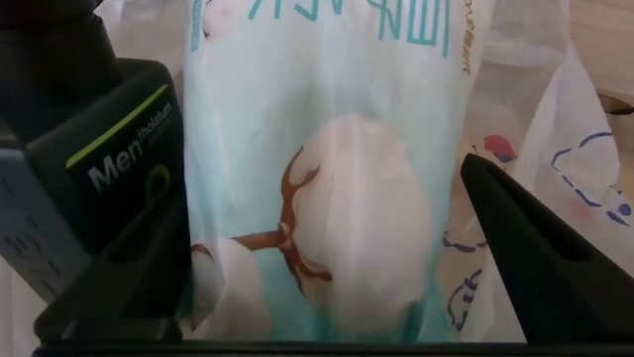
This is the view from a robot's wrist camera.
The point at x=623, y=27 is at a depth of 28.4 centimeters.
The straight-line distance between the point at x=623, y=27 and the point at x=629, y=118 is 8.8 centimeters.
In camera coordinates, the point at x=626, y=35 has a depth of 28.6 centimeters.
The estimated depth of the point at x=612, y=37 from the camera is 29.1 centimeters.
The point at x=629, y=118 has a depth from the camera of 26.3 centimeters.
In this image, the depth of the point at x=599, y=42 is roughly 29.8 centimeters.
